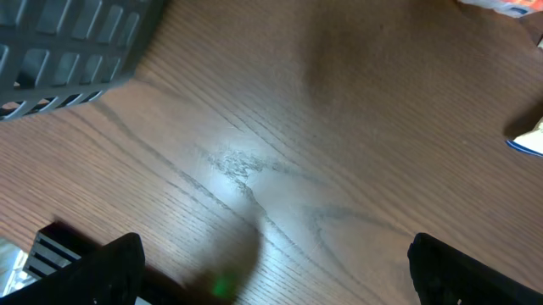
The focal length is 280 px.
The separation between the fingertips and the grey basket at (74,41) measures 0.163m.
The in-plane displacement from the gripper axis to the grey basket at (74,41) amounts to 0.114m left and 0.061m up.
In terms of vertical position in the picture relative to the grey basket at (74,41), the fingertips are further down.
